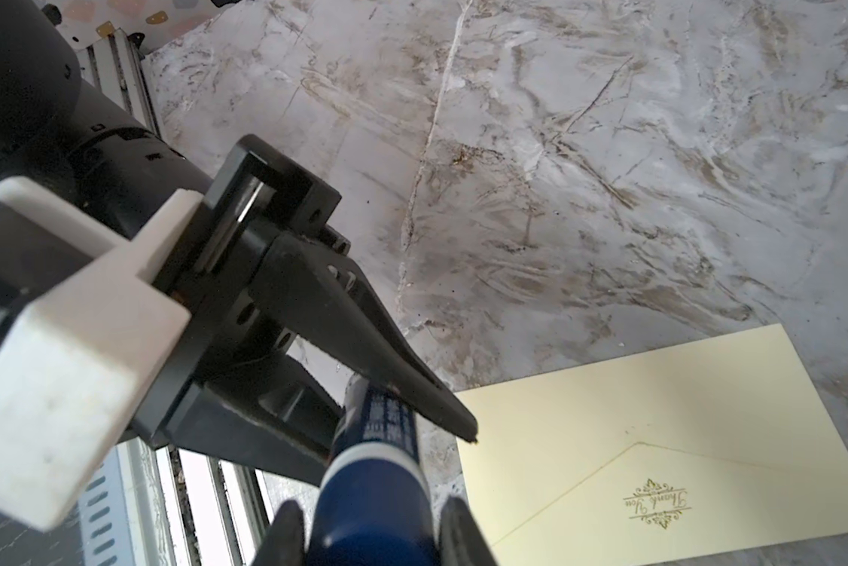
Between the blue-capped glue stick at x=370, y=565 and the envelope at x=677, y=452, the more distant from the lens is the envelope.
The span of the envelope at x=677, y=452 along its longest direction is 22.0 cm.
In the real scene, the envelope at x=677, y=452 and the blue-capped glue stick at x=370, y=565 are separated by 30.5 cm, point to point.
